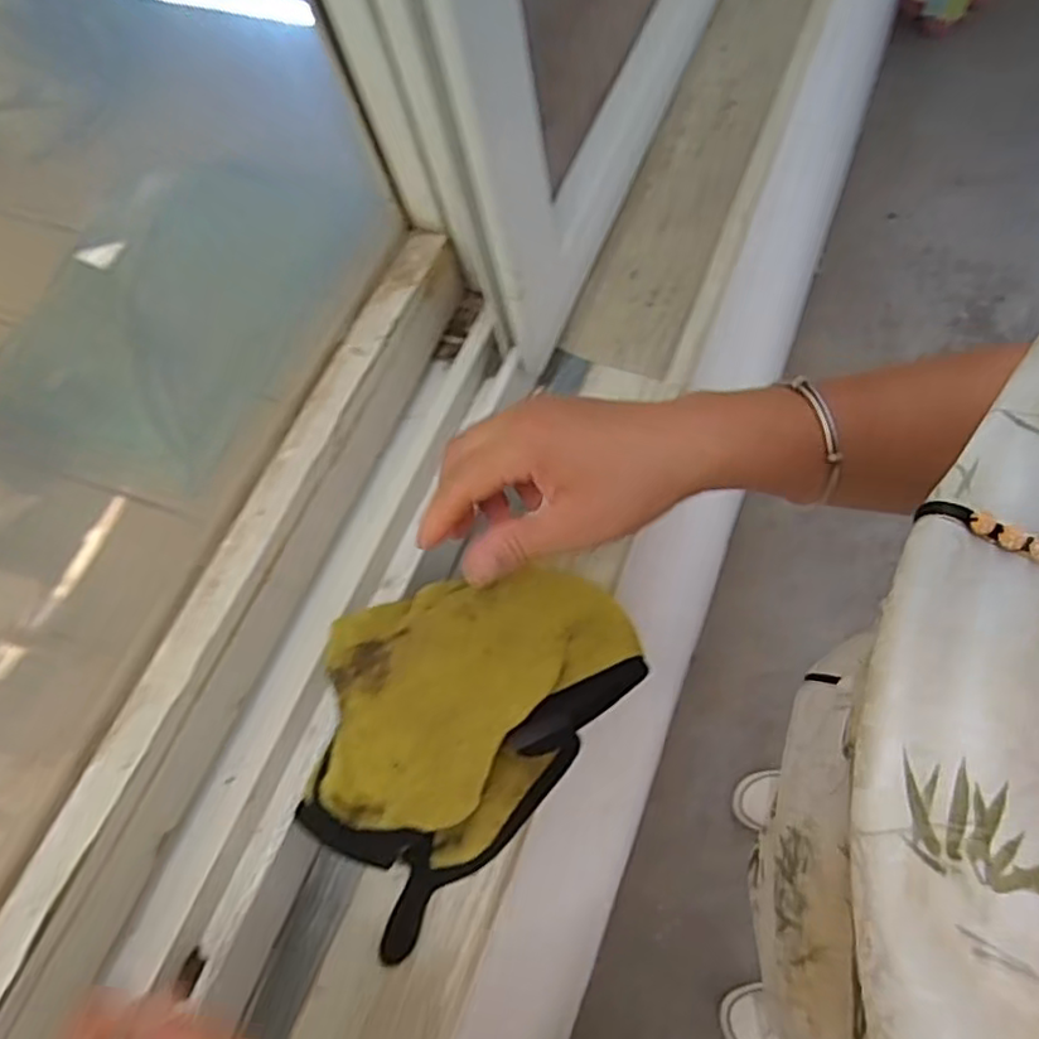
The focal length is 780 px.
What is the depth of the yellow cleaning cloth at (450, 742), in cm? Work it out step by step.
Edge pixels: (570, 570), (324, 847)
Actual span: about 18.8 cm
Apparent span = sqrt((570 - 324)^2 + (847 - 570)^2) = 370 px
Depth = focal length * actual span / apparent span = 780 * 18.8 / 370 = 39.6 cm
